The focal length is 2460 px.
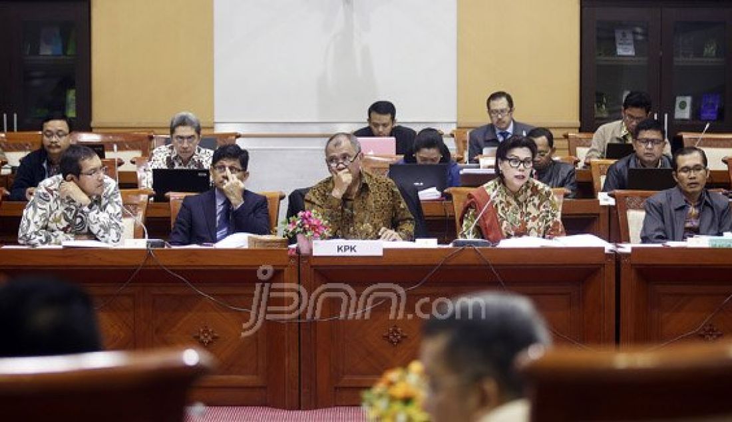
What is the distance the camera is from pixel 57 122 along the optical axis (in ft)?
50.7

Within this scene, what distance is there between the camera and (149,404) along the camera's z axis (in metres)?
2.61

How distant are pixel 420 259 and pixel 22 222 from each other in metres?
2.16

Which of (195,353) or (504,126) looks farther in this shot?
(504,126)

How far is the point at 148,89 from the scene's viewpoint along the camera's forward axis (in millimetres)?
19918

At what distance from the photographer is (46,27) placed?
794 inches

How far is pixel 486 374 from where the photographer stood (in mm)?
2843

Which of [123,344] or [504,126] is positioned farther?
[504,126]

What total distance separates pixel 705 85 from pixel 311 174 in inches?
134

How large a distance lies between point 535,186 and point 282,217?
24.0ft

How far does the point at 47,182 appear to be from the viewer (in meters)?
11.2

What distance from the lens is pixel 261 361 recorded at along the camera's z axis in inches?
388

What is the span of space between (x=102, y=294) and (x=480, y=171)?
14.2 feet

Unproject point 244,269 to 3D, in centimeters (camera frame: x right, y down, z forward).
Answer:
(-48, 23, 978)

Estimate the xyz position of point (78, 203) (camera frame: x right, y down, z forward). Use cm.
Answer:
(-129, -3, 1106)

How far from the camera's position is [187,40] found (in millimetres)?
19828

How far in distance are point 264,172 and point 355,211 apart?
809 cm

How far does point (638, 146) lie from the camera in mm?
14424

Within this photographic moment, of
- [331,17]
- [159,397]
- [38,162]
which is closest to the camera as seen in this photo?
[159,397]

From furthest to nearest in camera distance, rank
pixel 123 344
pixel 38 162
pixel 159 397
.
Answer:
pixel 38 162, pixel 123 344, pixel 159 397

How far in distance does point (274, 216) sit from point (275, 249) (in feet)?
8.40

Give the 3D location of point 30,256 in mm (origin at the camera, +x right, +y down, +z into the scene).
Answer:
(-1333, 181, 9756)

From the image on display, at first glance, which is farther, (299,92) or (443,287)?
(299,92)
